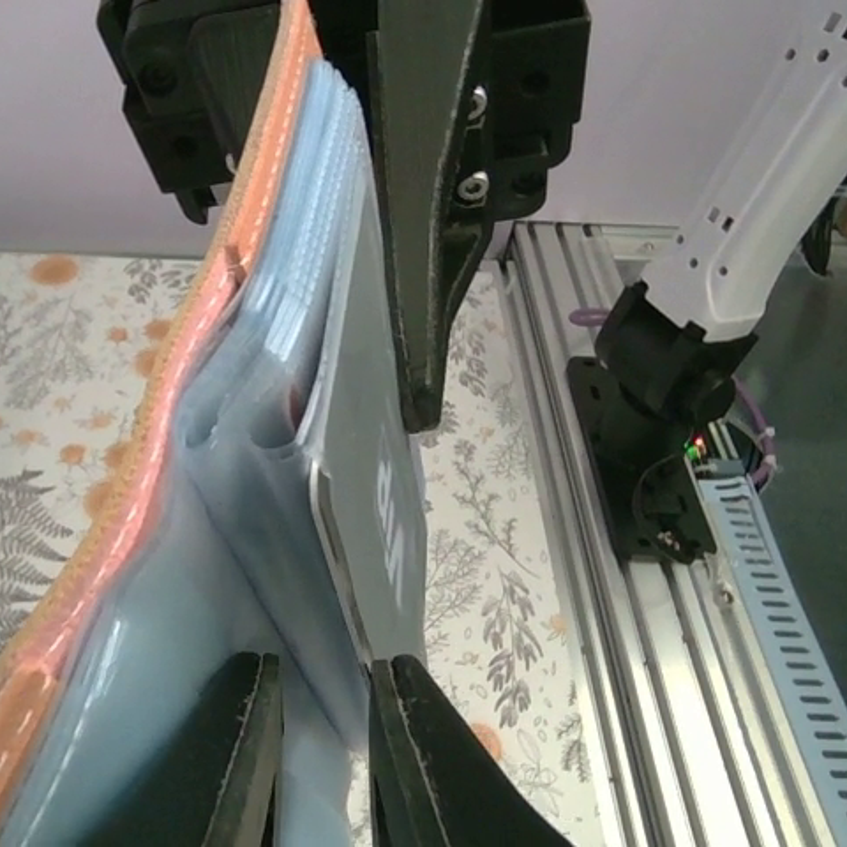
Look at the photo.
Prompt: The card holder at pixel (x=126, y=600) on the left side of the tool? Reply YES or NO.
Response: YES

